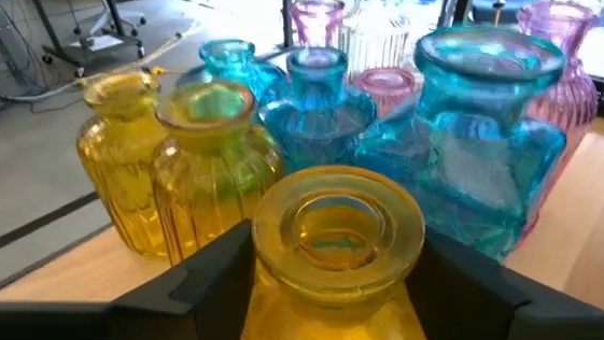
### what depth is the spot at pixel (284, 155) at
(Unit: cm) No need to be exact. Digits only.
15

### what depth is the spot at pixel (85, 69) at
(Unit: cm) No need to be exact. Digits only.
244

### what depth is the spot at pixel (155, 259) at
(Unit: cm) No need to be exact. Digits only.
21

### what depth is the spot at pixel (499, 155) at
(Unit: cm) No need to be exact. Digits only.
12

